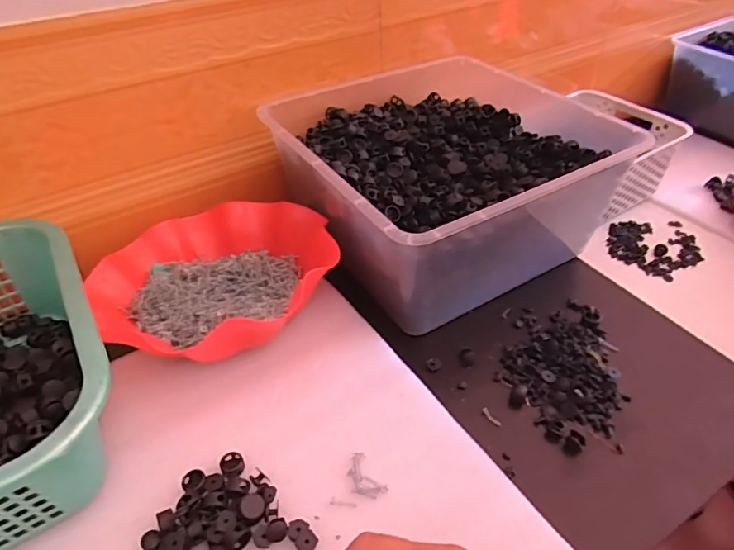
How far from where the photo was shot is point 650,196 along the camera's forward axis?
820mm

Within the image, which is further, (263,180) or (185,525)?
(263,180)

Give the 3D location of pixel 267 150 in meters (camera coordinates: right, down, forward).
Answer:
(-0.117, -0.147, 0.603)

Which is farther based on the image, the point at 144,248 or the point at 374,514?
the point at 144,248

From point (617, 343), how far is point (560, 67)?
2.117 feet

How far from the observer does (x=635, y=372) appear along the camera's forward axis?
441 mm

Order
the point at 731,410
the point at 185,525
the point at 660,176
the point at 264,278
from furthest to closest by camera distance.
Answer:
1. the point at 660,176
2. the point at 264,278
3. the point at 731,410
4. the point at 185,525

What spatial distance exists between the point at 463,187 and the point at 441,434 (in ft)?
0.908

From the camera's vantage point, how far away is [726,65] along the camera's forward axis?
0.928 meters

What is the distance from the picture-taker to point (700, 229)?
0.777 meters

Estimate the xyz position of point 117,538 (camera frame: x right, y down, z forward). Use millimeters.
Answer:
(-166, 176, 346)

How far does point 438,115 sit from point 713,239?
47.9 cm

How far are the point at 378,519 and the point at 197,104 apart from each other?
434 millimetres

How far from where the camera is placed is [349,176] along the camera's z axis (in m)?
0.505

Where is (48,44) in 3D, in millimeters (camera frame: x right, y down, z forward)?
(-270, -196, 441)

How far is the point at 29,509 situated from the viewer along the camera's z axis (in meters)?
0.326

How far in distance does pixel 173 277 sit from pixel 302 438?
0.220 m

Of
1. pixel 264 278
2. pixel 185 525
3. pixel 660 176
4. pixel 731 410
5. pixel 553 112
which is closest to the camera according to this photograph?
pixel 185 525

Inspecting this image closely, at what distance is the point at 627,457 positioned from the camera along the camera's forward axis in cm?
38.5

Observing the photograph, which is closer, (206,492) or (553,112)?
(206,492)

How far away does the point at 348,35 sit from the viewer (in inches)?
22.88

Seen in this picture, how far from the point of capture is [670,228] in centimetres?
79.2

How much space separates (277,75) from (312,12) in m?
0.075
